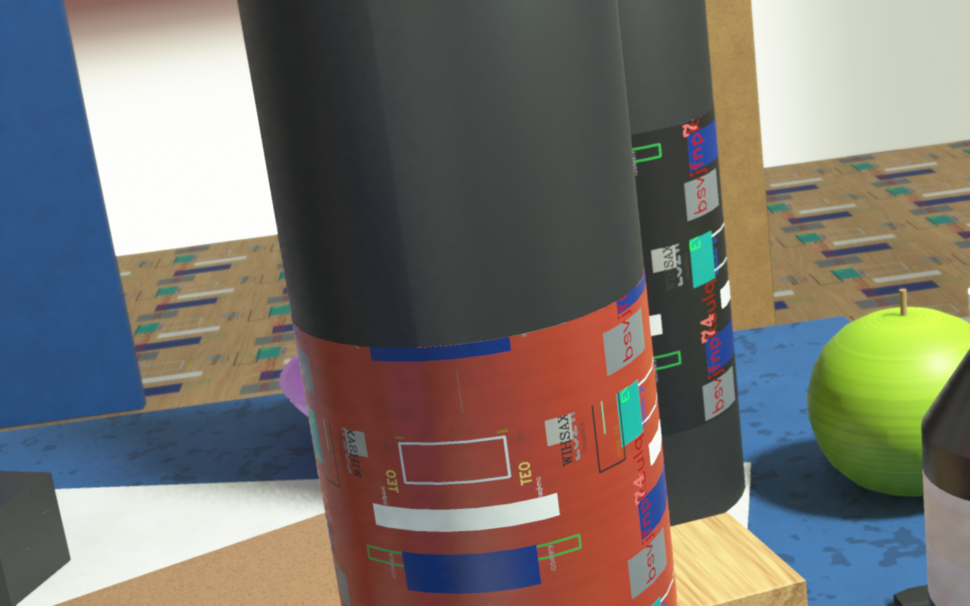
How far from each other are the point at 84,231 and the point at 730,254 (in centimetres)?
145.4

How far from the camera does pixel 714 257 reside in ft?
1.86

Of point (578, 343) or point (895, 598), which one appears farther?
point (895, 598)

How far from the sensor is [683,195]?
21.54 inches

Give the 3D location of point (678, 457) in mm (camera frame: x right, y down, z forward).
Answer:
(73, 58, 571)

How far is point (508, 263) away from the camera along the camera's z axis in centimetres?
33.2

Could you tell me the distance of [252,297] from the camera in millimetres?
4348

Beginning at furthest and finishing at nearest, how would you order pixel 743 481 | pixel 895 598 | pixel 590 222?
1. pixel 743 481
2. pixel 895 598
3. pixel 590 222

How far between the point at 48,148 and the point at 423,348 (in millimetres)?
3183

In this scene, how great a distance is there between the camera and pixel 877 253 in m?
3.99

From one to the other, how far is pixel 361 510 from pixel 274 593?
17.5cm

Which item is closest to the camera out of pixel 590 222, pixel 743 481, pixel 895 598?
pixel 590 222

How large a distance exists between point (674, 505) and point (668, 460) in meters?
0.02

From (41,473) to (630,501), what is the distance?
32.7 cm

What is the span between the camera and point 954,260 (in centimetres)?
384.6

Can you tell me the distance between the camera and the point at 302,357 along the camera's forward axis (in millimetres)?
366

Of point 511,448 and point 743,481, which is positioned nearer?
point 511,448

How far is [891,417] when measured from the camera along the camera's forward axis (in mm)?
552

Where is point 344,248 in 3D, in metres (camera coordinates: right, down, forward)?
(-0.031, -0.012, 0.337)

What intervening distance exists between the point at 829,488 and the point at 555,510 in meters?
0.28

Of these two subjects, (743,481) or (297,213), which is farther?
(743,481)

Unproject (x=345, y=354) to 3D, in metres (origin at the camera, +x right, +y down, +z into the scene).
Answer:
(-0.032, 0.012, 0.347)

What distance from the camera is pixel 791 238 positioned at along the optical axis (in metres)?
4.22
